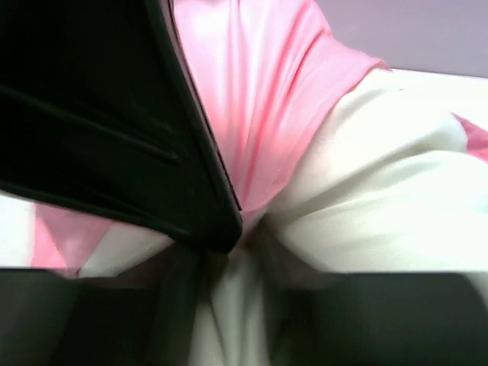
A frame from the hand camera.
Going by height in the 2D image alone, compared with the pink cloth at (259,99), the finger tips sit lower.
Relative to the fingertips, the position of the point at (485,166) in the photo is higher.
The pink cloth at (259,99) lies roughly 6.3 cm from the fingertips.
